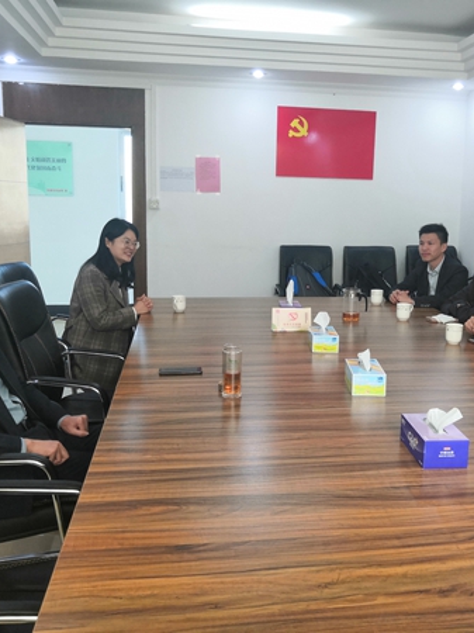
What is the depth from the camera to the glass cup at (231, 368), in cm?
220.9
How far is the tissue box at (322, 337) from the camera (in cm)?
301.7
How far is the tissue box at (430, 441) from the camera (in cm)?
177.0
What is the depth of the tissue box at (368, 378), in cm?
240.1
